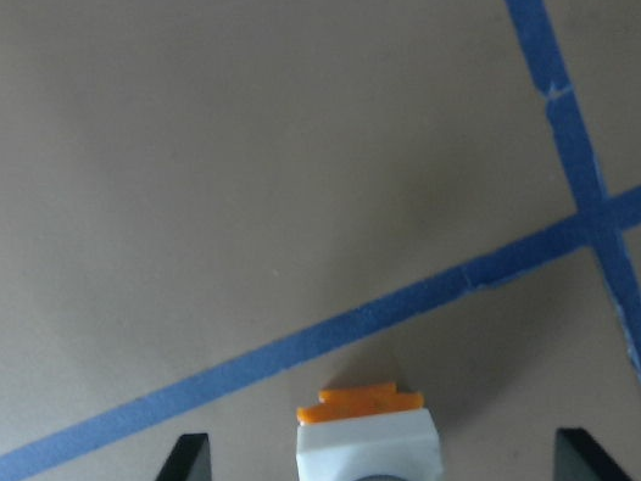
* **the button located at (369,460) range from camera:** 138 millimeters
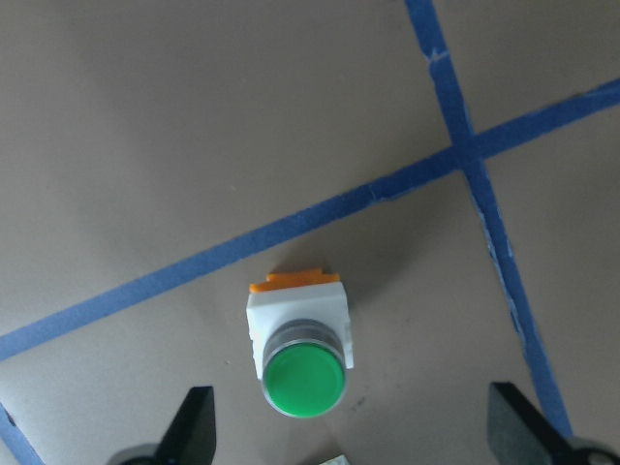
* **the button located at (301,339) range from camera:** 135 millimeters
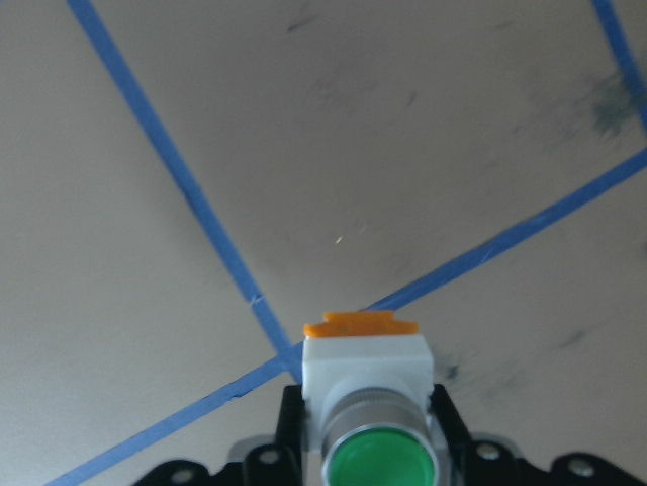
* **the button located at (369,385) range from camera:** 139 millimeters
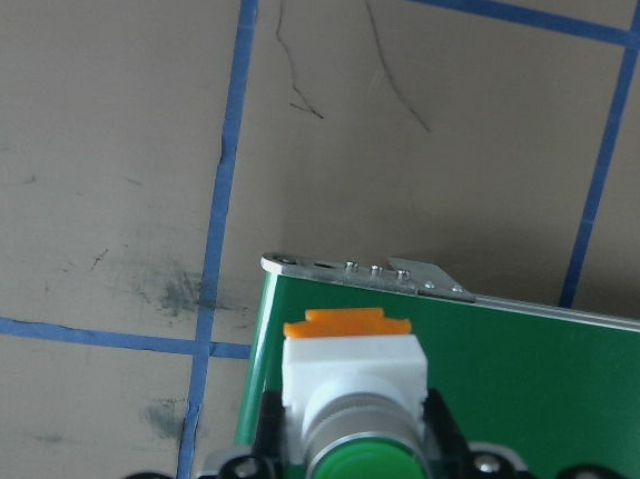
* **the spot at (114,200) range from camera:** 315 millimeters
